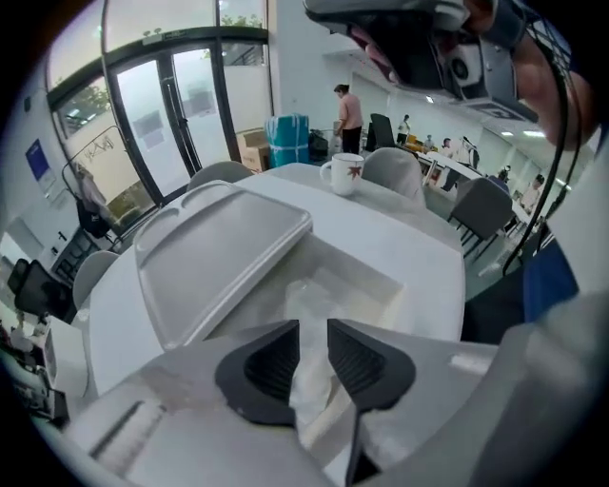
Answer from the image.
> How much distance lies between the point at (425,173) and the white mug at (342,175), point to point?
3.118 meters
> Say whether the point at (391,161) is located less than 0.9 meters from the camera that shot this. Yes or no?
yes
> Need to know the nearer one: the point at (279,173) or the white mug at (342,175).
the white mug at (342,175)
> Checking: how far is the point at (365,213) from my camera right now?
0.310 meters
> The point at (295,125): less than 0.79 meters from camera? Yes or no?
no
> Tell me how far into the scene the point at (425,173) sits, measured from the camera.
2.127 meters
